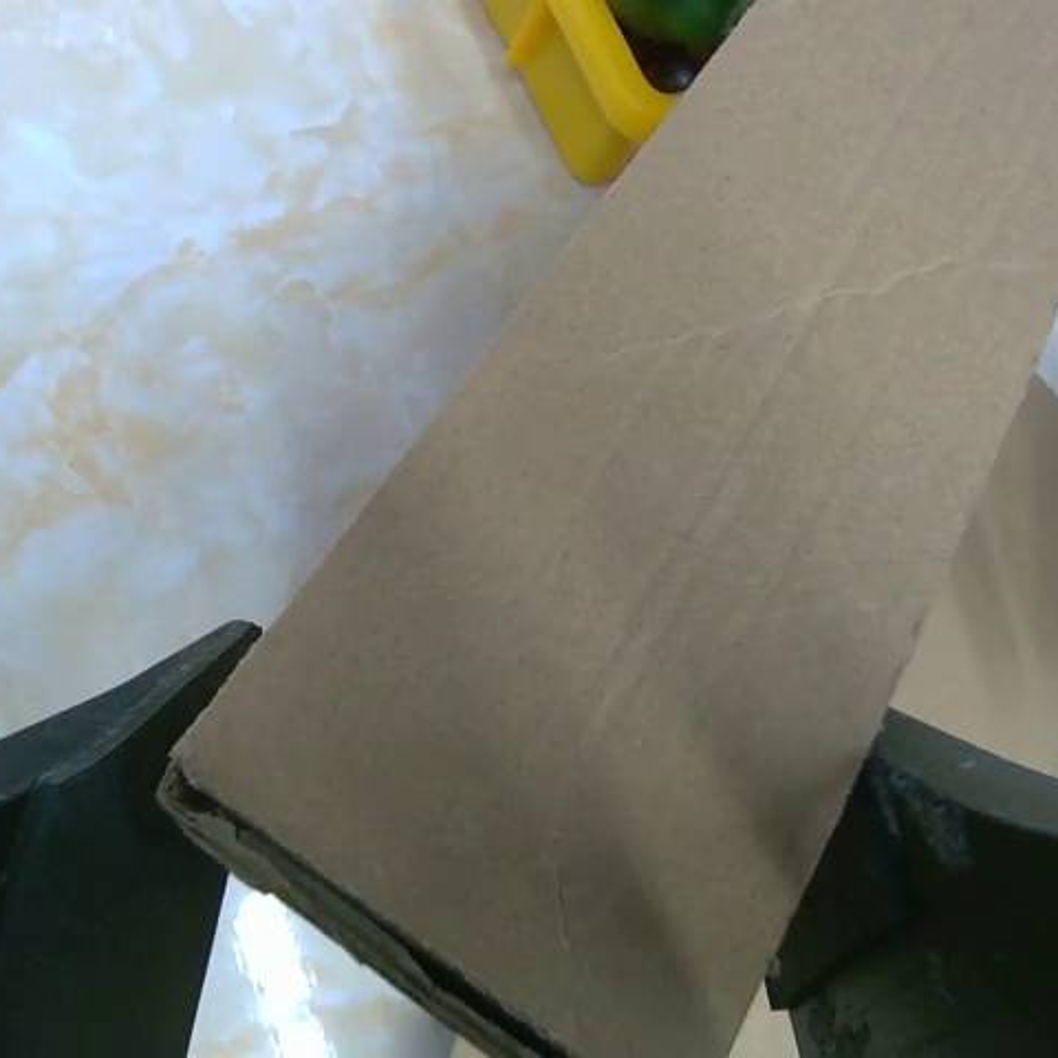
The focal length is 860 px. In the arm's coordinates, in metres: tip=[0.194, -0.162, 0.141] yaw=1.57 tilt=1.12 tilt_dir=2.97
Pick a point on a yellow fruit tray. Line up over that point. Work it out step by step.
Yellow fruit tray: at (600, 109)
Going straight down, the gripper lands at: (481, 641)
Error right in the picture ≈ 0.071 m
Error up in the picture ≈ 0.187 m
Picture right, in the arm's axes = (cos(yaw), sin(yaw)) = (cos(1.57), sin(1.57)) = (0.001, 1.000)
Picture up, in the arm's axes = (-sin(yaw), cos(yaw)) = (-1.000, 0.001)
Move = error right × picture right + error up × picture up = 0.071 × (0.001, 1.000) + 0.187 × (-1.000, 0.001) = (-0.187, 0.071) m
New position = tip + move = (0.194, -0.162) + (-0.187, 0.071) = (0.007, -0.091) m
Distance to move = √((-0.187)² + 0.071²) = 0.200 m
Lined up to begin with (within 0.02 m)? 0.200 ≥ 0.02, so no
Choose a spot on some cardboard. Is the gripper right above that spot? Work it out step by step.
Cardboard: at (541, 748)
Going straight down, the gripper lands at: (481, 641)
Error right in the picture ≈ -0.015 m, after correcting for the viewing angle (in raw pixels, the point is right of the landing spot)
Error up in the picture ≈ -0.016 m
Picture right, in the arm's axes = (cos(yaw), sin(yaw)) = (cos(1.57), sin(1.57)) = (0.001, 1.000)
Picture up, in the arm's axes = (-sin(yaw), cos(yaw)) = (-1.000, 0.001)
Move = error right × picture right + error up × picture up = -0.015 × (0.001, 1.000) + (-0.016) × (-1.000, 0.001) = (0.016, -0.015) m
New position = tip + move = (0.194, -0.162) + (0.016, -0.015) = (0.210, -0.177) m
Distance to move = √(0.016² + (-0.015)²) = 0.022 m
Lined up (within 0.02 m)? 0.022 ≥ 0.02, so no
